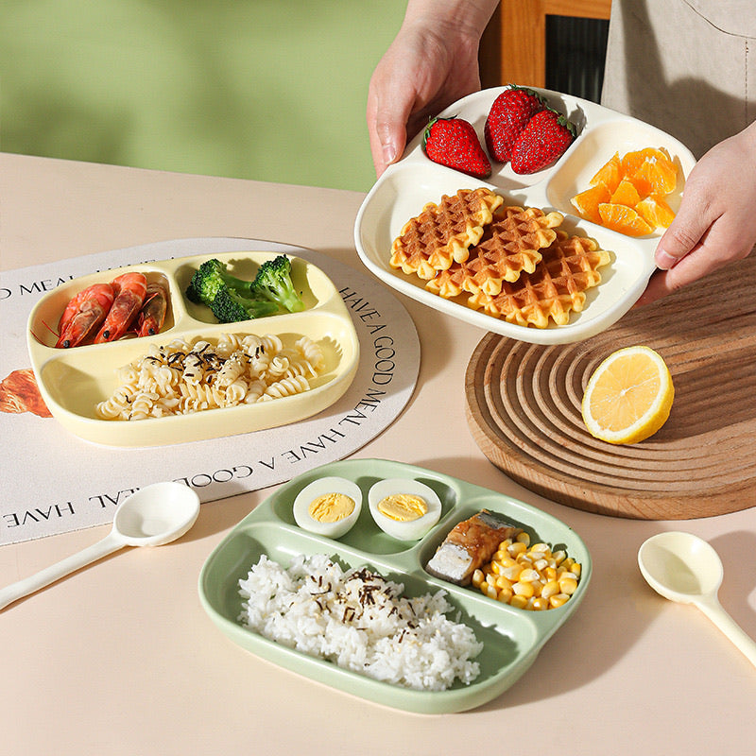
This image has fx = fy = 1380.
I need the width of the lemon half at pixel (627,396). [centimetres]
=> About 5.9 cm, judging by the image.
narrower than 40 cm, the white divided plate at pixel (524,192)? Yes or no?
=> yes
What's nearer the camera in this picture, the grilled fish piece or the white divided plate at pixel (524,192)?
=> The grilled fish piece is closer to the camera.
